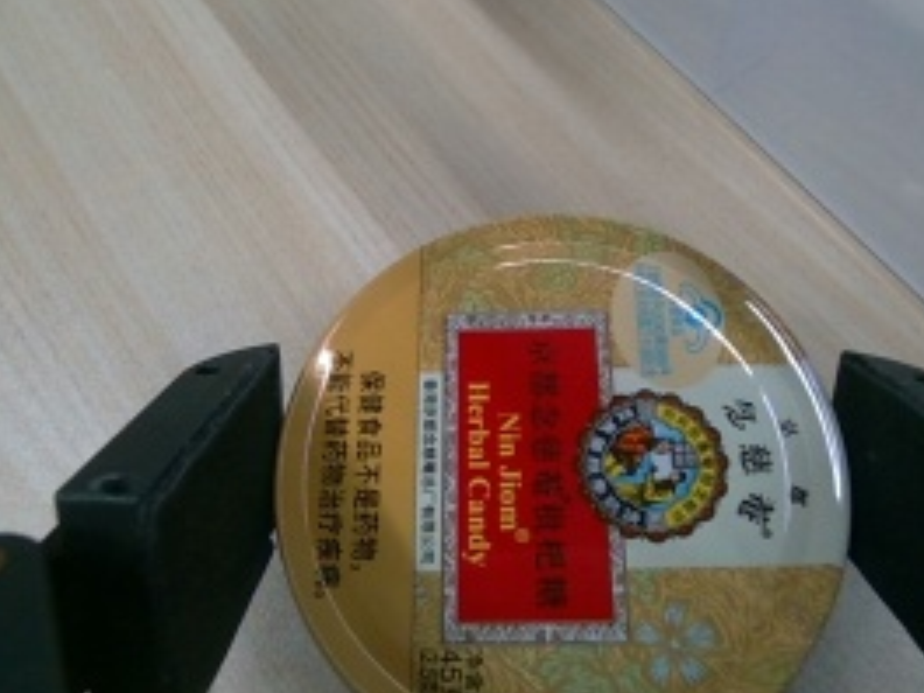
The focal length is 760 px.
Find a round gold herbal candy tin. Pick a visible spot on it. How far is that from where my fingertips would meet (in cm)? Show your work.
Where the fingertips would meet: at (537, 394), depth ≈ 11.2 cm
Round gold herbal candy tin: at (565, 502), depth ≈ 9.2 cm
Forward = object depth − fingertip depth = 9.2 − 11.2 = -2.0 cm
Right of the fingertips ≈ 0.2 cm
Down from the fingertips ≈ 1.2 cm
Distance = √(forward² + right² + down²) = √((-2.0)² + 0.2² + 1.2²) = 2.3 cm
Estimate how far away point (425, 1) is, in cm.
15.1
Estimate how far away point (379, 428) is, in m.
0.10
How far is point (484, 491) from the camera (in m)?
0.09
